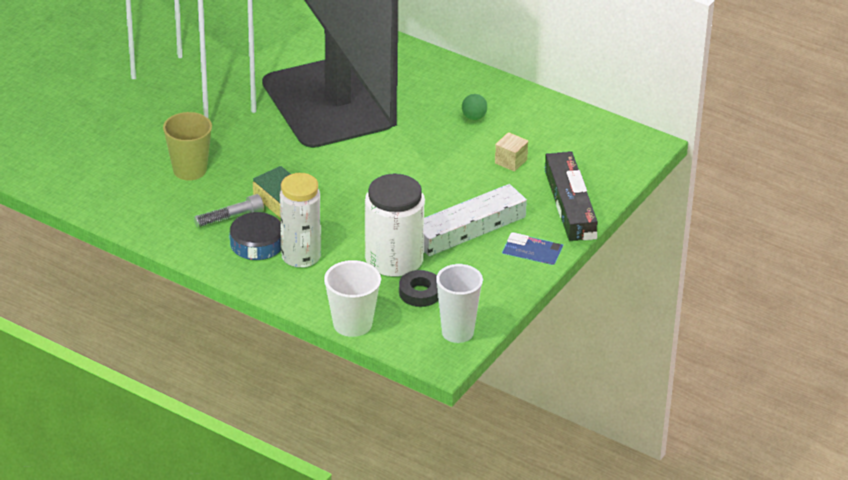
From the lens, the card at (532, 249) is about 3.9 m away.
The real-world distance between the point at (695, 131) and the cup at (188, 144) is approximately 0.8 m.
The estimated distance from the point at (367, 65) to the jar at (300, 220) is 0.3 m.
From the lens, the point at (496, 217) is about 3.9 m away.
The estimated depth of the point at (700, 294) from the camera is 5.0 m.
By my estimate, the cup at (188, 144) is 4.0 m from the camera.
Relative to the camera, the jar at (300, 220) sits at a depth of 3.8 m.
